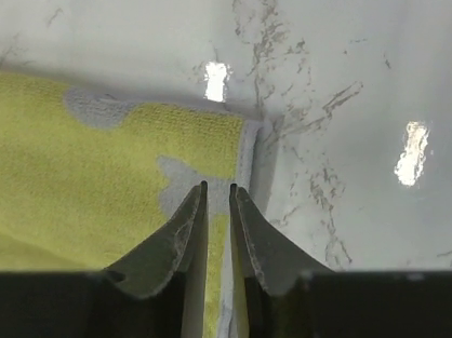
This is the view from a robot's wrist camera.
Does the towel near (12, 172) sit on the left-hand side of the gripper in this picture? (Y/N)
Y
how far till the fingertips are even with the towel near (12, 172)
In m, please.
about 0.057 m
